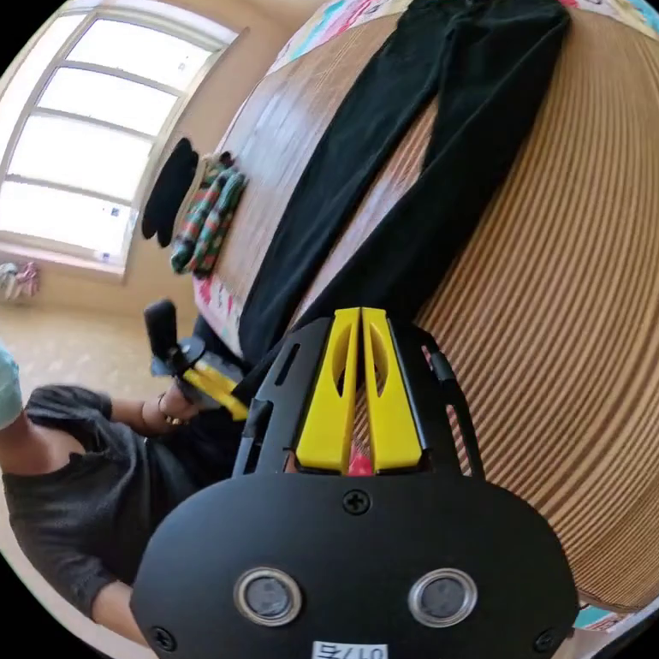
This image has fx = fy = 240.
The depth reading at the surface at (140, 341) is 1569 millimeters.
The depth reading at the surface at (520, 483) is 151 millimeters.
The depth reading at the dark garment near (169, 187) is 762 millimeters.
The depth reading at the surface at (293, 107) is 531 millimeters.
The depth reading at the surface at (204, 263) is 687 millimeters.
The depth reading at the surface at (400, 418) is 68 millimeters.
